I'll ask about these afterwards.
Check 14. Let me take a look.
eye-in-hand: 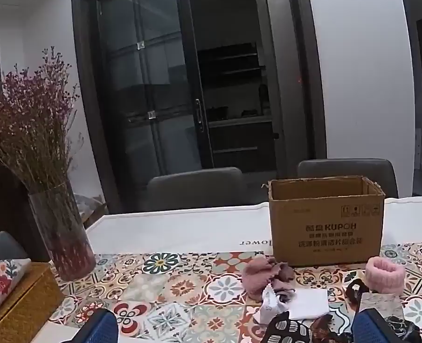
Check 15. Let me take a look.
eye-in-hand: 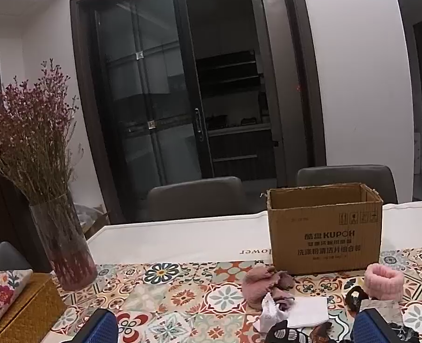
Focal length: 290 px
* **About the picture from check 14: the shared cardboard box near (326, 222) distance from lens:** 51 cm.
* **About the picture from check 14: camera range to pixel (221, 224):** 83 cm.
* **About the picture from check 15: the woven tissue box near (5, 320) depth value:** 40 cm.
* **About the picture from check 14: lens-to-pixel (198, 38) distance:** 361 cm.
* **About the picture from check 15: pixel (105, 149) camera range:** 203 cm.
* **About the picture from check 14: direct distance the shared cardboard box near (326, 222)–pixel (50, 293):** 61 cm.
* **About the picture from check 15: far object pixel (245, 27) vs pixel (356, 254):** Pixel (245, 27).
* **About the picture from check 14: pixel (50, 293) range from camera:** 53 cm.
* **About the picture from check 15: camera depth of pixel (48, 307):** 51 cm.
